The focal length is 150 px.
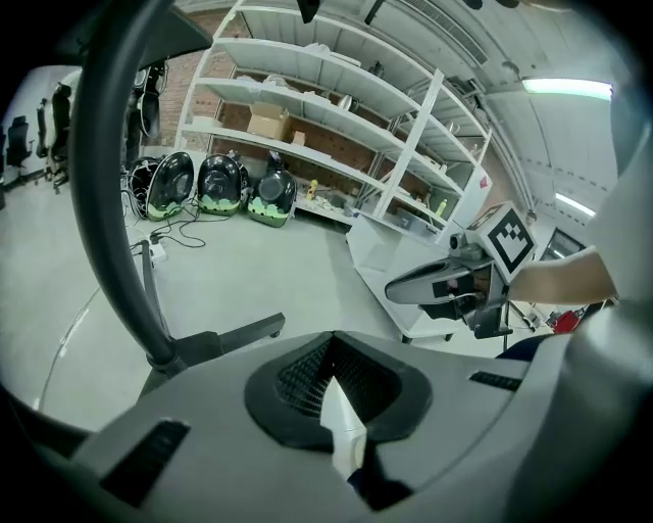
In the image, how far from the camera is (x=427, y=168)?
1.378 metres

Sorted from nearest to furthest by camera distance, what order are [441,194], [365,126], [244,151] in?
[365,126] < [244,151] < [441,194]

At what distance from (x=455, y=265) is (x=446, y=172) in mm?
2748

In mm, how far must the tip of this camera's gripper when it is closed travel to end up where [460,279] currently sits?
133

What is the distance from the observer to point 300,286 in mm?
698

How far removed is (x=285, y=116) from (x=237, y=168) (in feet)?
2.039

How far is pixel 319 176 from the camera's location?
74.05 inches

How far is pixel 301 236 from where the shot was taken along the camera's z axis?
119.7 centimetres

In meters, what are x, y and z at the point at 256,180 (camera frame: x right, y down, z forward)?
(-0.658, -0.670, 1.219)

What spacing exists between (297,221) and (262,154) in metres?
1.053

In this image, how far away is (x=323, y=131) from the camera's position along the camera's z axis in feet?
5.246

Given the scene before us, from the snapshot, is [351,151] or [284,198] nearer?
[284,198]

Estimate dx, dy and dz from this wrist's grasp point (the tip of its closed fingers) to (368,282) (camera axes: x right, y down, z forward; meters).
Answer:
(0.213, 0.102, 0.758)

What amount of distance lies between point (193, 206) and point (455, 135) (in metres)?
2.704

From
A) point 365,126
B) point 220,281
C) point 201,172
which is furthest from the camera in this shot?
point 365,126

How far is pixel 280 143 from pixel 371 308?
137.1cm

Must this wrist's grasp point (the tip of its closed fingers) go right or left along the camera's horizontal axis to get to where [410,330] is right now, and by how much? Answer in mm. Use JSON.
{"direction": "right", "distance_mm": 311}

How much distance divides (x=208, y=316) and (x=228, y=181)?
859 mm

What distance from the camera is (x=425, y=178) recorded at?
1877mm

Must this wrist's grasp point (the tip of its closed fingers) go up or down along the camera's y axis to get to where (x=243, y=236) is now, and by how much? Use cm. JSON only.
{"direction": "up", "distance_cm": 17.1}

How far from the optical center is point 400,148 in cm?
122.9

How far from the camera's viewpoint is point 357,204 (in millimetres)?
2070

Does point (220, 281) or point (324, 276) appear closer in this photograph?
point (220, 281)

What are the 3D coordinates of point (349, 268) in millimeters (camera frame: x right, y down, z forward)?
(127, 84, 1026)

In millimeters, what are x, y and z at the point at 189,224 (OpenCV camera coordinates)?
(-863, -191, 740)

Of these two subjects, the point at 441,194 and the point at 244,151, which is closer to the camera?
the point at 244,151

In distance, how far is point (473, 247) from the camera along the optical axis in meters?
0.145
